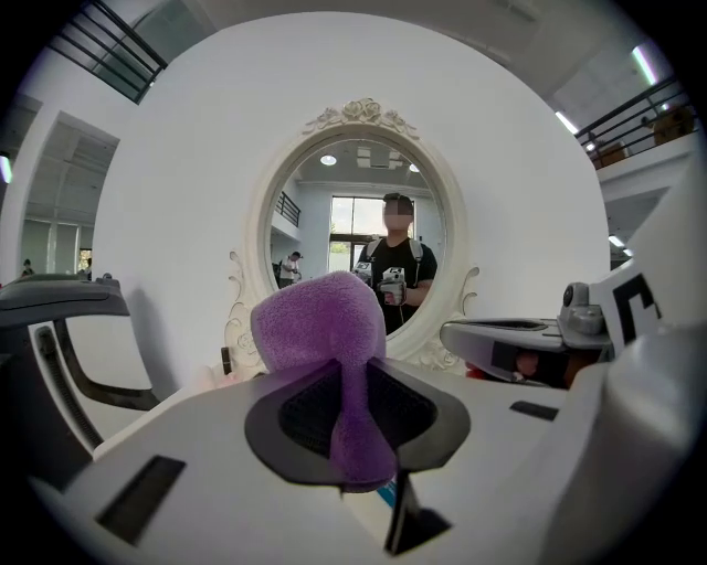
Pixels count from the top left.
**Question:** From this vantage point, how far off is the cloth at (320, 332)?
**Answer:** 104 mm.

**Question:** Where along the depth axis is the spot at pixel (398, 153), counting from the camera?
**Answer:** 369 mm.

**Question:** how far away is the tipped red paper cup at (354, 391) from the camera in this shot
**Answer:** No tipped red paper cup in this image.

